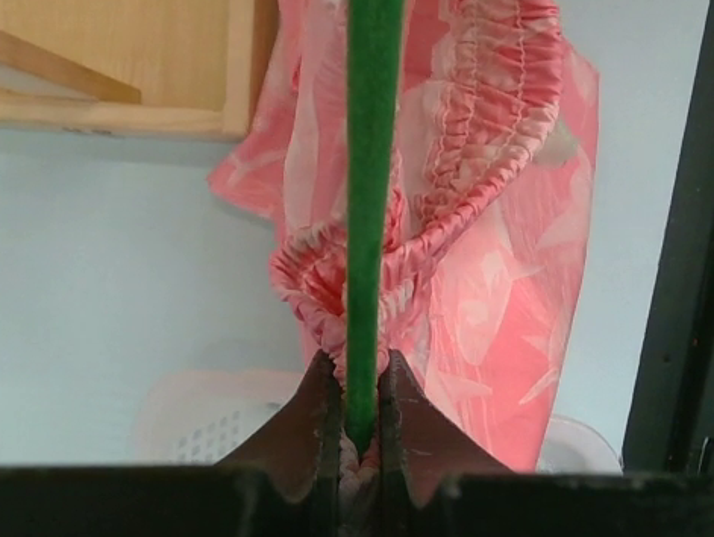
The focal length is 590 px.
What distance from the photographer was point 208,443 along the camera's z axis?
384mm

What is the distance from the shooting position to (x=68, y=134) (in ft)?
1.409

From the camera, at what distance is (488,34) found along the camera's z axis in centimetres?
16.3

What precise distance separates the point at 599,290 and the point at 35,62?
1.165 feet

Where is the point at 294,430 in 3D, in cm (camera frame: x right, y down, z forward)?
(-1.0, 2.6, 9.3)

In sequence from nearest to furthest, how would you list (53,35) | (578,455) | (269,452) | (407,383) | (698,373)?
(269,452) → (407,383) → (578,455) → (698,373) → (53,35)

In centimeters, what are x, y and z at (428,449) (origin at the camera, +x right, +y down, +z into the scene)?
(1.0, 2.6, 8.4)

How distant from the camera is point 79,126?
0.379 meters

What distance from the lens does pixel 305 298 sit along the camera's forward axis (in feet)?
0.433

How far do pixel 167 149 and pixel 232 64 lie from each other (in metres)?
0.093

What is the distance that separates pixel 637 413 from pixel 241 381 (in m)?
0.265

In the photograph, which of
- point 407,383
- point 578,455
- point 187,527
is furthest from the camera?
point 578,455

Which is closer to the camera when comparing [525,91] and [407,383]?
[407,383]

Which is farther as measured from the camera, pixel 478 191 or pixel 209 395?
pixel 209 395

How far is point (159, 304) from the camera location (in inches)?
16.92

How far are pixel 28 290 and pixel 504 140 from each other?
407mm

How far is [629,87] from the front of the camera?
37.2 centimetres

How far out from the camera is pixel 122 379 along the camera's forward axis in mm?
440

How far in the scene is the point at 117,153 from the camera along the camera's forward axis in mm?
425

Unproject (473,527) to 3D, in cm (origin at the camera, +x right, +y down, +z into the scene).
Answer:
(0.6, 1.4, 3.2)

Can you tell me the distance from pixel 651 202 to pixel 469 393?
0.727 ft

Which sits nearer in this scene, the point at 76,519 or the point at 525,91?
the point at 76,519

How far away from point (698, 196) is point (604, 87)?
93 mm
